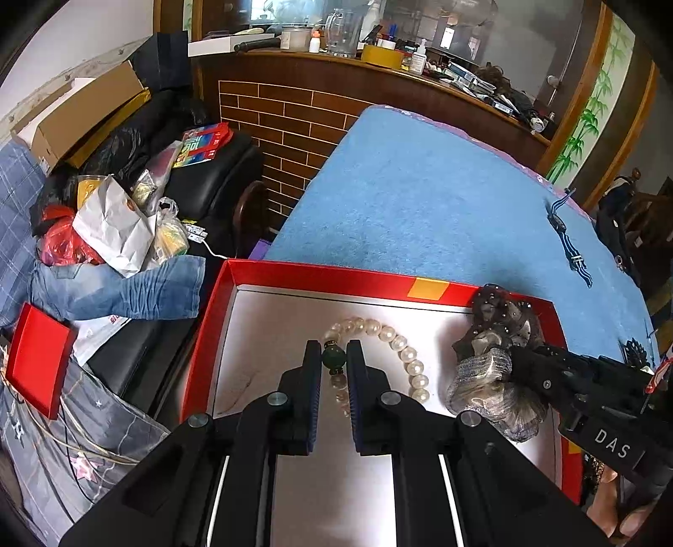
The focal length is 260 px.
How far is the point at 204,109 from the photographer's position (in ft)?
2.320

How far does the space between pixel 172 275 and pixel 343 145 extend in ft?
1.519

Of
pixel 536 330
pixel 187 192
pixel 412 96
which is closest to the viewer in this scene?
pixel 536 330

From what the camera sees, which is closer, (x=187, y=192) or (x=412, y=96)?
(x=412, y=96)

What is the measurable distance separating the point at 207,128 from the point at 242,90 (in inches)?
6.91

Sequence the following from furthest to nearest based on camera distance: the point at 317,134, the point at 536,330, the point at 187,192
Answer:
the point at 317,134, the point at 187,192, the point at 536,330

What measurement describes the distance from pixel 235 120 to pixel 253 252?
0.502 metres

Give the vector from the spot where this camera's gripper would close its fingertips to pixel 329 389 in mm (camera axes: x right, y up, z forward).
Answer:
(-2, -24, 3)

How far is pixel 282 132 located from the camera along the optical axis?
2.384ft

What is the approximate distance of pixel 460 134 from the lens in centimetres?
44.2

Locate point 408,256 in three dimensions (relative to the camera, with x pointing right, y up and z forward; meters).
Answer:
(0.063, 0.022, 0.214)

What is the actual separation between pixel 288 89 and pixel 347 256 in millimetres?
688

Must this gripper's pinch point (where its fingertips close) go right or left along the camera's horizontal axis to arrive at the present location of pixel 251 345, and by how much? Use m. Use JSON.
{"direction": "left", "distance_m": 0.047}

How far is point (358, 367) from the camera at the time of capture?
3.66 inches

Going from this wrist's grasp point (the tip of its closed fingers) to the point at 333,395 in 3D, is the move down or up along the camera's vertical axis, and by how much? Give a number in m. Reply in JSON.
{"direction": "down", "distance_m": 0.027}

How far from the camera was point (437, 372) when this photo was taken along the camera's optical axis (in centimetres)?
14.6

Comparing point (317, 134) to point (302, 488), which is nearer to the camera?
point (302, 488)

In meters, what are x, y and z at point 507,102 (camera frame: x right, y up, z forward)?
(0.473, 0.489, 0.455)

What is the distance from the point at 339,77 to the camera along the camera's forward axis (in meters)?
0.528

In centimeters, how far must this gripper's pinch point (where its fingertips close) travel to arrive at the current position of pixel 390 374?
4.0

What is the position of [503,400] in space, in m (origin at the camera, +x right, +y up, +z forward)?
(0.091, -0.064, 0.106)

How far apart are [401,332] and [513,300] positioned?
0.085m

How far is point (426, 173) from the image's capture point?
12.06 inches

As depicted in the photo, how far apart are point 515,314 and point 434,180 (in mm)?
223

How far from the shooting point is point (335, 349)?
0.413ft

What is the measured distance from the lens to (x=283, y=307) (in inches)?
6.10
